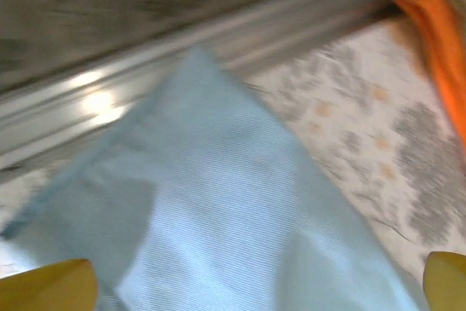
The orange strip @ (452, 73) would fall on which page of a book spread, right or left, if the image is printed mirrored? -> left
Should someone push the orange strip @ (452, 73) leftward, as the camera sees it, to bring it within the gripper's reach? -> yes
